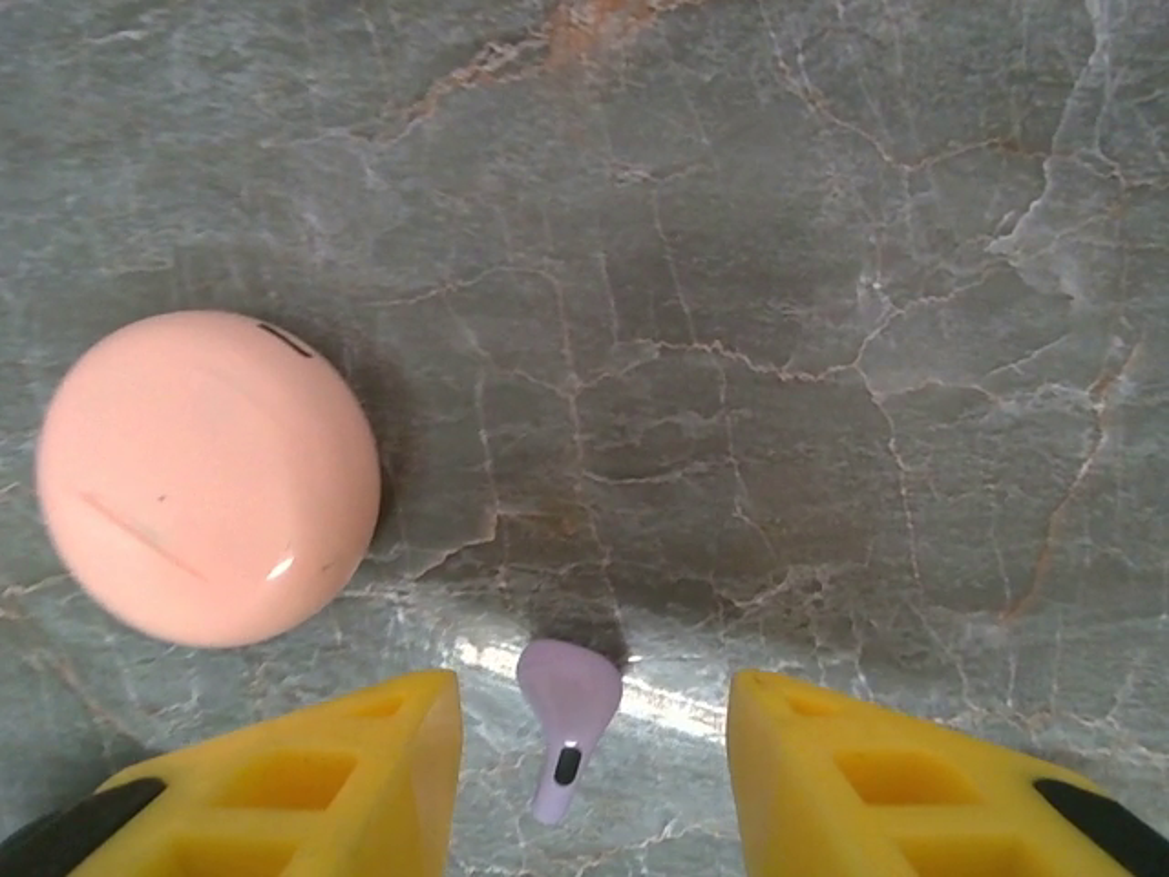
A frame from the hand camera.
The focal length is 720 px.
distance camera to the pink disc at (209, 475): 10 cm
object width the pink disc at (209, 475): 5 cm
